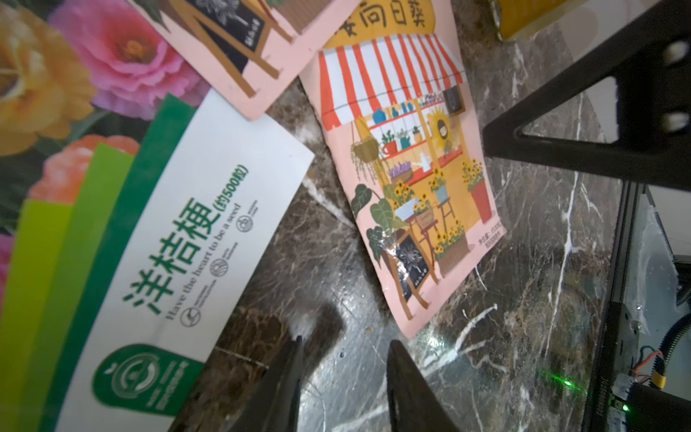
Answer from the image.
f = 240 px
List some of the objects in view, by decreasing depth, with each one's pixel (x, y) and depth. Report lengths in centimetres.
- pink seed packet: [389, 92]; 12.2 cm
- pink seed packet: [249, 51]; 9.1 cm

